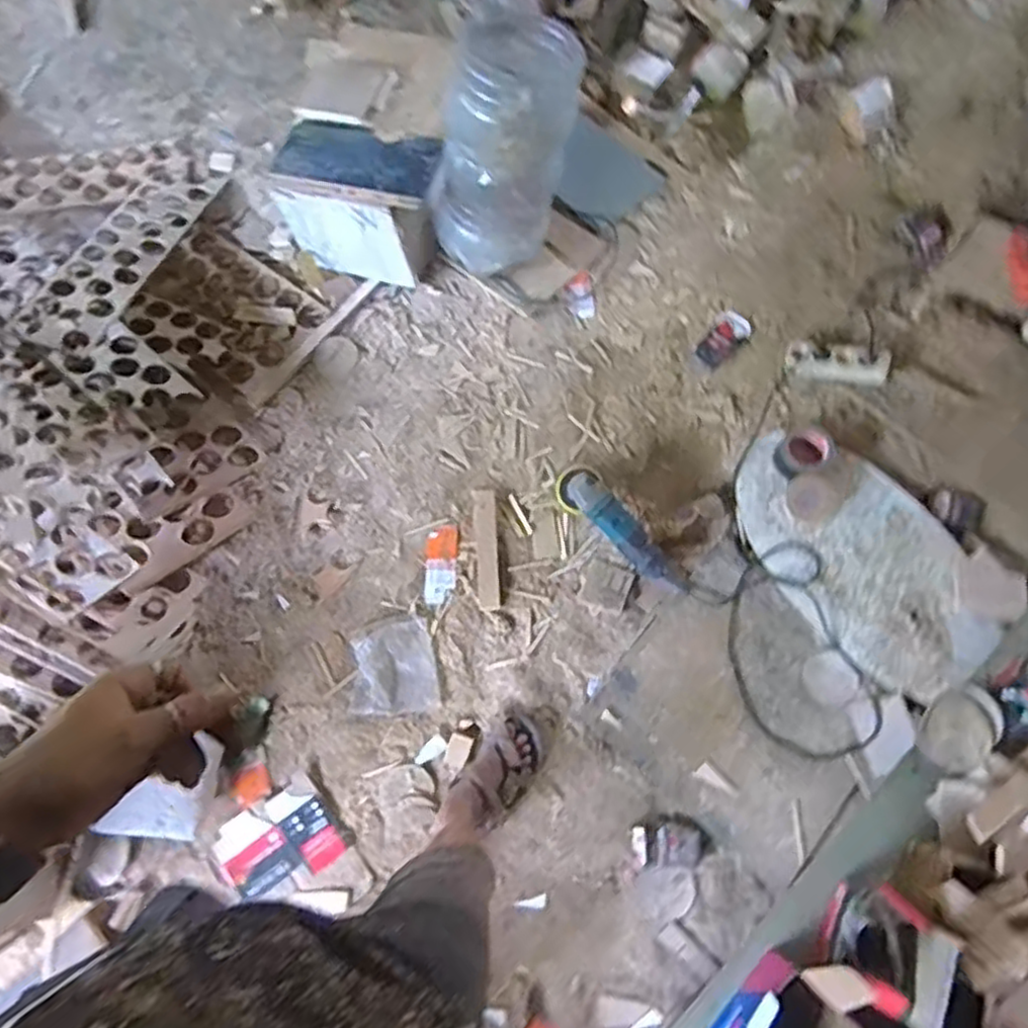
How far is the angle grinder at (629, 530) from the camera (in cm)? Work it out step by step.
Opposite edges: (570, 469), (682, 589)
Physical size: about 32.6 cm
Apparent size = sqrt((682 - 570)^2 + (589 - 469)^2) = 164 px
Focal length: about 710 px
Depth = focal length * physical size / apparent size = 710 * 32.6 / 164 = 141.1 cm
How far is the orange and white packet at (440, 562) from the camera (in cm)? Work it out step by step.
Opposite edges: (442, 525), (439, 608)
Physical size: about 16.7 cm
Apparent size = sqrt((442 - 439)^2 + (608 - 525)^2) = 83 px
Depth = focal length * physical size / apparent size = 710 * 16.7 / 83 = 142.9 cm
